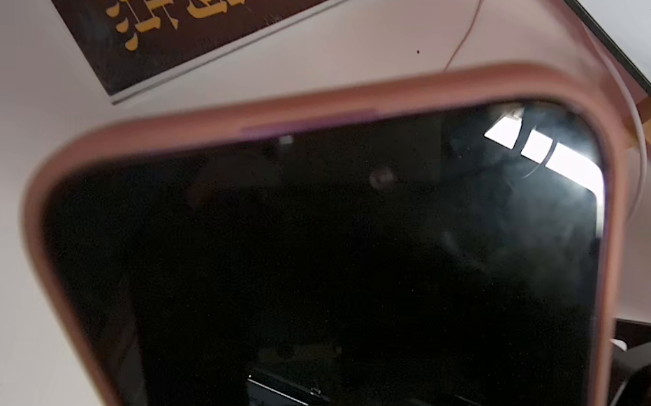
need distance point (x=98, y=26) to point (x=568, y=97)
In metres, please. around 0.257 meters
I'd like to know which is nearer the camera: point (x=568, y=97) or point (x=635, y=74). point (x=568, y=97)
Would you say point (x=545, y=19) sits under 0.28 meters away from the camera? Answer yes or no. no
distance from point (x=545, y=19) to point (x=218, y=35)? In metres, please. around 0.244 meters
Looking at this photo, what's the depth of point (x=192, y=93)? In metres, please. around 0.282 meters
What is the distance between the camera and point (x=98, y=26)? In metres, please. around 0.261 meters
